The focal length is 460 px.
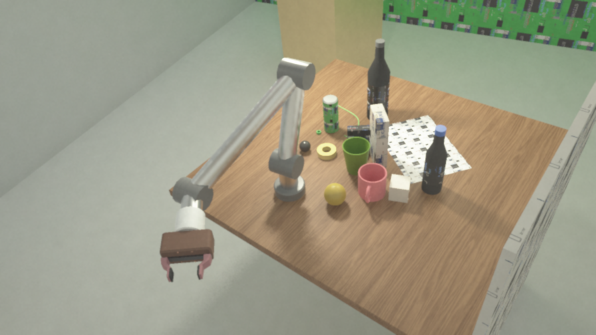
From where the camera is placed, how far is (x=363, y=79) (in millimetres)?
1875

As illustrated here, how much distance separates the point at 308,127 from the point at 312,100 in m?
0.171

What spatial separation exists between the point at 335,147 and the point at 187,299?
116.7 centimetres

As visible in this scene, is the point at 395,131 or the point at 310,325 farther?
the point at 310,325

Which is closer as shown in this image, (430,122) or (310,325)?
(430,122)

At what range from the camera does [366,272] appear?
1206mm

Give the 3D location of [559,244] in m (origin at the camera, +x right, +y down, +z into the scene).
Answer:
(1.284, 0.377, 2.258)

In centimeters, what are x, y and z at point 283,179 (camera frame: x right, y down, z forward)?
(-4.3, 3.5, 137.5)

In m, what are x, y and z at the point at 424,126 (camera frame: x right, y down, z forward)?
(0.444, -0.144, 1.622)

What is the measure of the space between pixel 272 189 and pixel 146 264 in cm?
124.1

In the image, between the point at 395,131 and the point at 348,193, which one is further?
the point at 395,131

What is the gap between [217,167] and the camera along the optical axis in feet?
4.013

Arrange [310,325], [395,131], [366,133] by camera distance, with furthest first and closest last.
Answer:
[310,325]
[395,131]
[366,133]

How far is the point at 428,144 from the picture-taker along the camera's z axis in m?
1.551

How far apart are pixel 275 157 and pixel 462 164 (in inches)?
23.81

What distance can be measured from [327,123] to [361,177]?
1.079ft

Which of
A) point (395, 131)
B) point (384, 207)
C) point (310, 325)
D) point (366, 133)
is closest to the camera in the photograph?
point (384, 207)

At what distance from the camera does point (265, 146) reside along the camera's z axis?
1617mm

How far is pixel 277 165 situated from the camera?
1340 millimetres

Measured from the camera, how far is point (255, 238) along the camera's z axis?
4.336 feet

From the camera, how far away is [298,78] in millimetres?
1219

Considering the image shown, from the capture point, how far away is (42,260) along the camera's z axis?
8.078 ft

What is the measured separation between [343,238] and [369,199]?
0.153 meters
